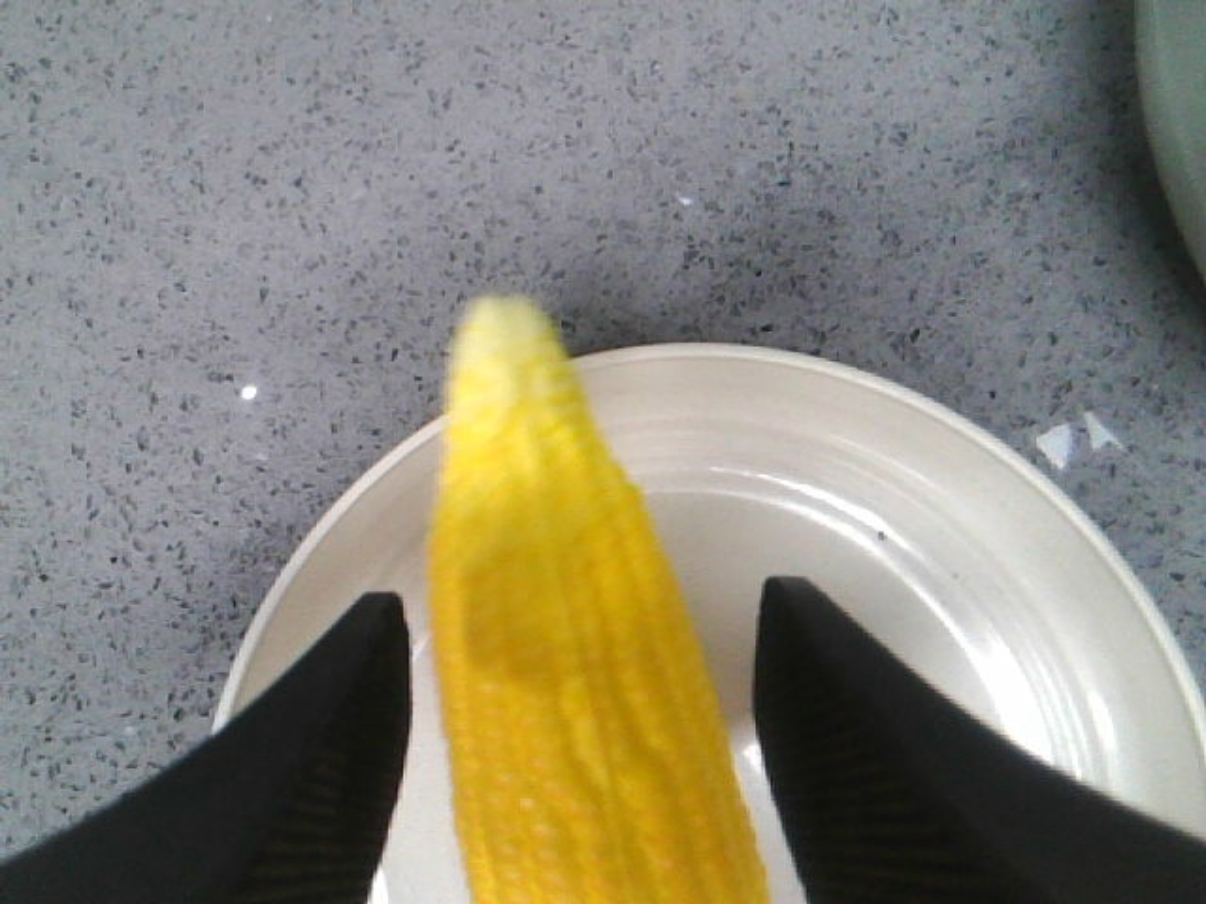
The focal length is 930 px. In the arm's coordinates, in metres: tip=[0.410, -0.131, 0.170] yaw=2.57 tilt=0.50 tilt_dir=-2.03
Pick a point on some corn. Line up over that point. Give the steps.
Corn: at (596, 795)
Going straight down, the gripper lands at: (585, 635)
Offset right in the picture ≈ 0.002 m
Offset up in the picture ≈ -0.019 m
Picture right, in the arm's axes = (cos(yaw), sin(yaw)) = (cos(2.57), sin(2.57)) = (-0.841, 0.541)
Picture up, in the arm's axes = (-sin(yaw), cos(yaw)) = (-0.541, -0.841)
Move = offset right · picture right + offset up · picture up = 0.002 · (-0.841, 0.541) + (-0.019) · (-0.541, -0.841) = (0.009, 0.017) m
New position = tip + move = (0.410, -0.131) + (0.009, 0.017) = (0.419, -0.114) m
Distance to move = √(0.009² + 0.017²) = 0.019 m
Lined up already (within 0.02 m)? 0.019 < 0.02, so yes
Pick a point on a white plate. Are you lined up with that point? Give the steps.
White plate: at (781, 462)
Going straight down, the gripper lands at: (585, 635)
Offset right in the picture ≈ 0.040 m
Offset up in the picture ≈ 0.030 m
Picture right, in the arm's axes = (cos(yaw), sin(yaw)) = (cos(2.57), sin(2.57)) = (-0.841, 0.541)
Picture up, in the arm's axes = (-sin(yaw), cos(yaw)) = (-0.541, -0.841)
Move = offset right · picture right + offset up · picture up = 0.040 · (-0.841, 0.541) + 0.030 · (-0.541, -0.841) = (-0.050, -0.004) m
New position = tip + move = (0.410, -0.131) + (-0.050, -0.004) = (0.360, -0.135) m
Distance to move = √((-0.050)² + (-0.004)²) = 0.050 m
Lined up (within 0.02 m)? 0.050 ≥ 0.02, so no
